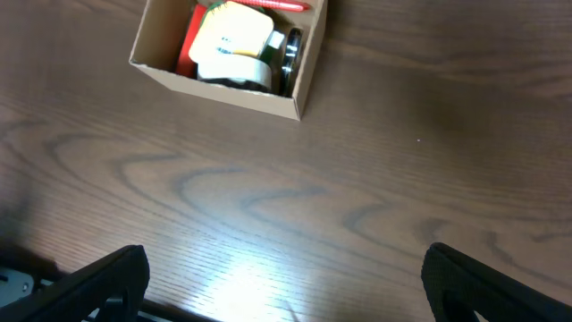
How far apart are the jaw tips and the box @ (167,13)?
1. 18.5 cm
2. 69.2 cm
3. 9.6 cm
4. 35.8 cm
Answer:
4
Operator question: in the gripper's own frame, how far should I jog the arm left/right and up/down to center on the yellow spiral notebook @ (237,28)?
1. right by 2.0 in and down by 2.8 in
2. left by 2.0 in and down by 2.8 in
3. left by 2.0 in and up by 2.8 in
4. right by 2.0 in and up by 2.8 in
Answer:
3
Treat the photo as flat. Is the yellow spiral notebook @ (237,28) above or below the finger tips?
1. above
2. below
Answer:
1
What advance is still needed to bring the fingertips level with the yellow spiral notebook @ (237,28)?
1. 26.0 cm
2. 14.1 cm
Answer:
1
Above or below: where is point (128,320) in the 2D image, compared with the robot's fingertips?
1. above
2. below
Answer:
2
